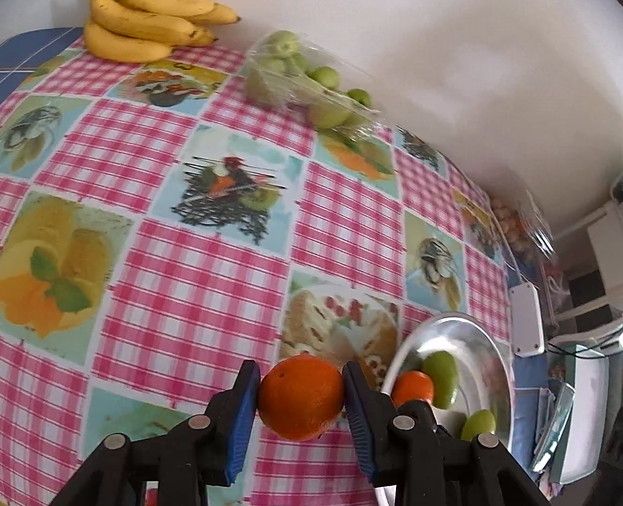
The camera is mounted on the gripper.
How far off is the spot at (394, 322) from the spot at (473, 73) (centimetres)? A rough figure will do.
42cm

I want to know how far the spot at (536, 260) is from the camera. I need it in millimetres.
556mm

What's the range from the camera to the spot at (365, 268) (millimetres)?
273mm

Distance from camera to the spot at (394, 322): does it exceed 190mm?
yes

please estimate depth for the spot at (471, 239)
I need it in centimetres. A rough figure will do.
39cm

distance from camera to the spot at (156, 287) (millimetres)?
181mm

